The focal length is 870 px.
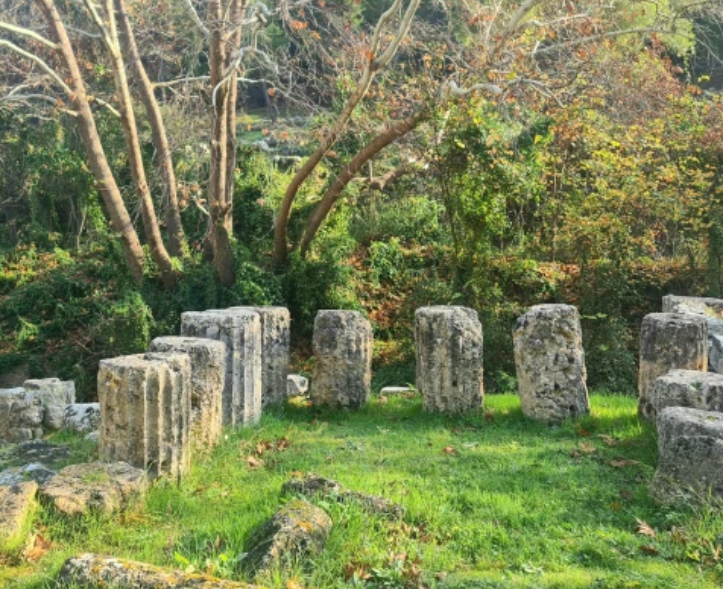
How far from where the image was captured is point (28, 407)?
12481 mm

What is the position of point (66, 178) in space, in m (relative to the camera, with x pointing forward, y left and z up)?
(19.51, 6.79, 2.66)

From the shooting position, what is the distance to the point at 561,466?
6773 mm

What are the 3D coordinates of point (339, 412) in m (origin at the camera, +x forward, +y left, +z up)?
(9.33, 0.24, -1.24)

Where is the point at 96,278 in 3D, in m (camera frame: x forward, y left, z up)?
(17.51, 5.42, 0.32)

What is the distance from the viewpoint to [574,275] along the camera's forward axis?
13.3 metres

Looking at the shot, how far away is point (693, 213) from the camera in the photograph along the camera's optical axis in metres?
12.9

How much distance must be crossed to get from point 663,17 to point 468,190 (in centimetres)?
444

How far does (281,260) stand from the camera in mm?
14378

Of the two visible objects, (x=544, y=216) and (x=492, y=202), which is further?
(x=544, y=216)

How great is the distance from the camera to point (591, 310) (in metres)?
12.3

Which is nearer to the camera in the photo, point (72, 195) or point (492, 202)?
point (492, 202)

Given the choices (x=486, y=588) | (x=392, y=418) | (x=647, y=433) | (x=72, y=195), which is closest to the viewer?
(x=486, y=588)

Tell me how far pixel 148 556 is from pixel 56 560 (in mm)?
519

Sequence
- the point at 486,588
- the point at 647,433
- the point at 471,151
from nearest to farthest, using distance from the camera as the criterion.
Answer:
the point at 486,588
the point at 647,433
the point at 471,151

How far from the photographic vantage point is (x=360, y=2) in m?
14.3

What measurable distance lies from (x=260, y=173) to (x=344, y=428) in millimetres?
8469

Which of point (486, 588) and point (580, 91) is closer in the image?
point (486, 588)

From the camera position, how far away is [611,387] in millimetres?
11182

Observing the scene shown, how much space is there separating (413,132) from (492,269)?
2565 mm

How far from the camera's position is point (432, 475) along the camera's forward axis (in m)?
6.56

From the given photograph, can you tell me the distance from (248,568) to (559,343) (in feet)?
15.1

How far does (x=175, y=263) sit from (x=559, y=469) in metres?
9.09
